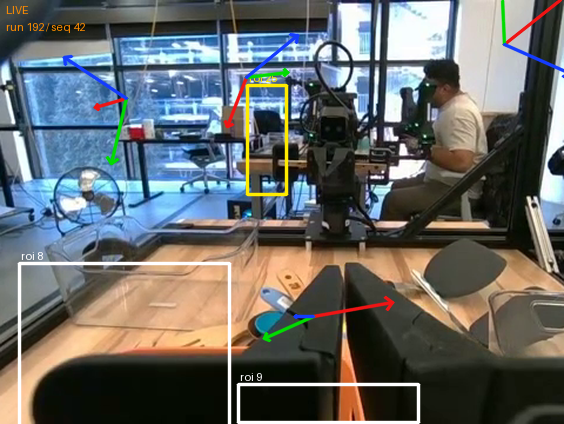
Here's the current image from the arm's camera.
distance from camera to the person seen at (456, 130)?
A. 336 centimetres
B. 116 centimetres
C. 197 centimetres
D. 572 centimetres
C

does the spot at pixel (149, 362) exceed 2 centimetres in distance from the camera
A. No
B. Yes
B

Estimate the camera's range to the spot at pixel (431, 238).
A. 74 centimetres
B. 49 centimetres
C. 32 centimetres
A

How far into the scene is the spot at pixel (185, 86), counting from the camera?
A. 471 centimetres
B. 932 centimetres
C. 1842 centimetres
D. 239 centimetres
A

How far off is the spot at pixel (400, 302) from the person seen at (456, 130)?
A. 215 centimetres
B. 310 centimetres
A

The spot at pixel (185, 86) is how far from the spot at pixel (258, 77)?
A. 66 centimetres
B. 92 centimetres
B

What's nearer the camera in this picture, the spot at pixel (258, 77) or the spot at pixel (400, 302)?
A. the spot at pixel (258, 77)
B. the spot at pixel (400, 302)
B

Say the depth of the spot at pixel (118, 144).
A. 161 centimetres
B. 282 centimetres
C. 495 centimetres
C

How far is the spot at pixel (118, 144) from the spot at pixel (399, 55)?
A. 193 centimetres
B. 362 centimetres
B

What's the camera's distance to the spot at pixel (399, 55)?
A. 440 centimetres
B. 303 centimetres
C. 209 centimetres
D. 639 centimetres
A

